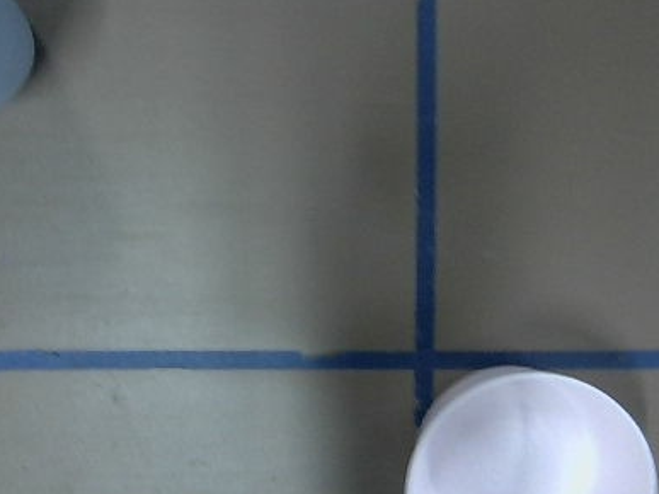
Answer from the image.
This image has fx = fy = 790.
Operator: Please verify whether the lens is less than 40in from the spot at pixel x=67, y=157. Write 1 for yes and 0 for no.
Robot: 1
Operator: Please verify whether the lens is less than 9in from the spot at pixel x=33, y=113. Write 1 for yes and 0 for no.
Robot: 0
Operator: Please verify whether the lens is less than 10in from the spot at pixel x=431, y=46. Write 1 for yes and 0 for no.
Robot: 0
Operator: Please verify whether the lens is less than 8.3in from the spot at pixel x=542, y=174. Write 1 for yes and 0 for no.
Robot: 0
